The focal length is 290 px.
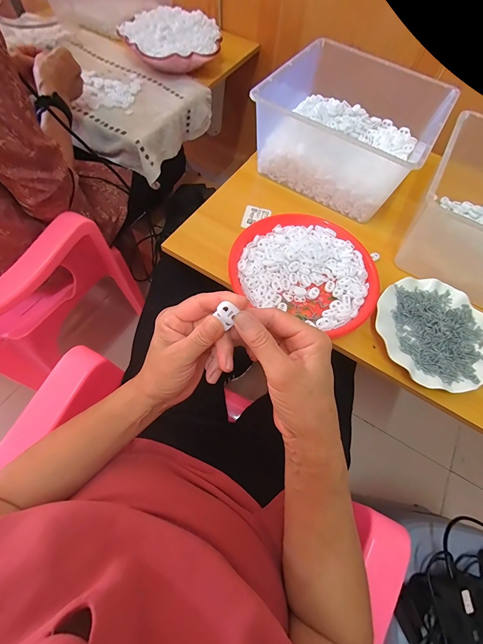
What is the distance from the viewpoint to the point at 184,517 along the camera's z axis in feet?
0.936

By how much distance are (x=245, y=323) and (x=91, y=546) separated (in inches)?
7.94

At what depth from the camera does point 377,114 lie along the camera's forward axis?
609 millimetres

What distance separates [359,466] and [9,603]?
850 mm

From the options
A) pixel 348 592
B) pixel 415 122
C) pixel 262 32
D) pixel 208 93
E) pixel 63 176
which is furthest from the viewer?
pixel 262 32

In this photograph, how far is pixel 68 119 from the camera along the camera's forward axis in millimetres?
538

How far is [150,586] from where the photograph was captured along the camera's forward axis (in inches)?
8.00

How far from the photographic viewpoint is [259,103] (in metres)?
0.478

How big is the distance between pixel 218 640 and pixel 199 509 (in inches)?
4.52

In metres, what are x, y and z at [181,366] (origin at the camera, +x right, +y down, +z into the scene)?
(-0.052, 0.039, 0.253)

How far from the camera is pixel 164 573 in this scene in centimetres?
21.6

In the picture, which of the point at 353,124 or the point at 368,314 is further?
the point at 353,124

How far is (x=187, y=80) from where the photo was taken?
711 mm

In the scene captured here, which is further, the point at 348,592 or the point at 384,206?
the point at 384,206

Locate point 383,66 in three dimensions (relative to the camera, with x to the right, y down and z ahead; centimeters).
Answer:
(26.8, -48.3, 55.2)

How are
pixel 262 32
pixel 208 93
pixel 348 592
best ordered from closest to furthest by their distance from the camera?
pixel 348 592, pixel 208 93, pixel 262 32

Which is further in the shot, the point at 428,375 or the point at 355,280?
the point at 355,280

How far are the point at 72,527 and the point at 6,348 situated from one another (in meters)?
0.540

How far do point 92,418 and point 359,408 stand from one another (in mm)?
792

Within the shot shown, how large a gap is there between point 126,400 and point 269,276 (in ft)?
0.954

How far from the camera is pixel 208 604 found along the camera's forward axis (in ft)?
0.665

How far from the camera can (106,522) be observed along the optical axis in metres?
0.234

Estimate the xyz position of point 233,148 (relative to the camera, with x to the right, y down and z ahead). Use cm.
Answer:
(-2.9, -66.4, 111.9)
